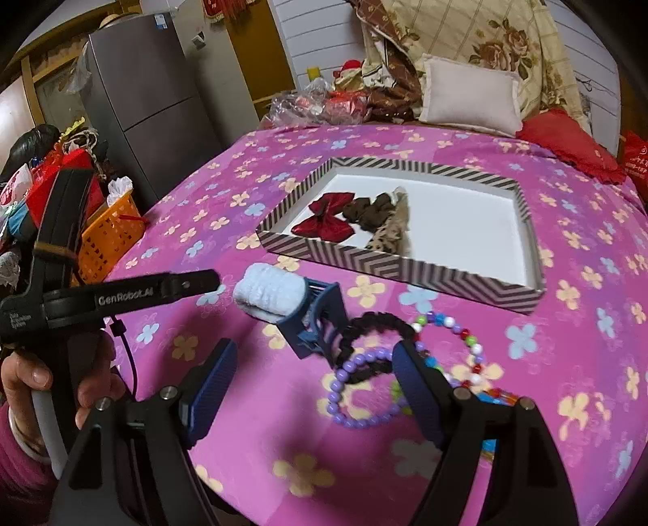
Where along the depth axis is the red bow at (326, 221), counting from the camera? I'd estimate 31.3 centimeters.
Say which is more distant from the camera: the striped tray at (409, 272) or the white pillow at (470, 97). Farther: the white pillow
Compare the depth of the orange basket at (109, 237) and the spot at (277, 442). Which is farther? That would be the orange basket at (109, 237).
Camera distance of the brown leopard-print scrunchie at (383, 221)? Maybe 26.7 centimeters.
Which of these two is further from the camera: the black scrunchie at (375, 332), the grey fridge at (150, 109)? The grey fridge, it's more distant.
What is the true 3D distance from the brown leopard-print scrunchie at (383, 221) to the white pillow at (470, 97)? ~82.1 centimeters
